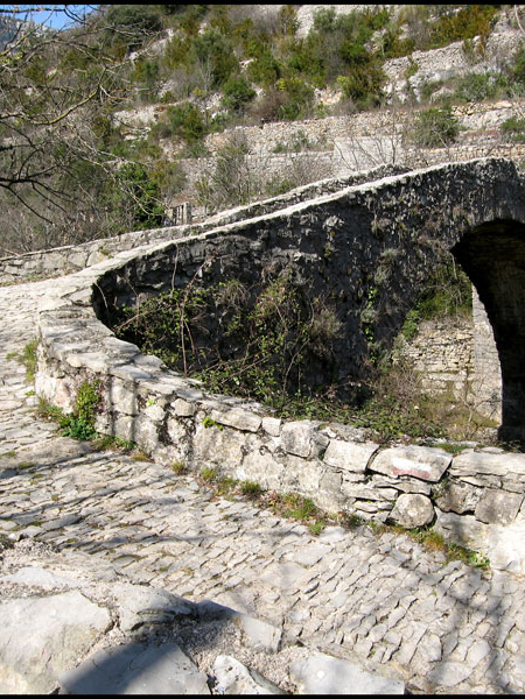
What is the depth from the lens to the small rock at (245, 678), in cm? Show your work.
Edges: (212, 690), (283, 692)
Real size across the view ≈ 18.4 cm
Apparent size = √((283 − 212)² + (692 − 690)²) = 71 px
Focal length ≈ 620 px
Depth = focal length × real size / apparent size = 620 × 18.4 / 71 = 160.7 cm
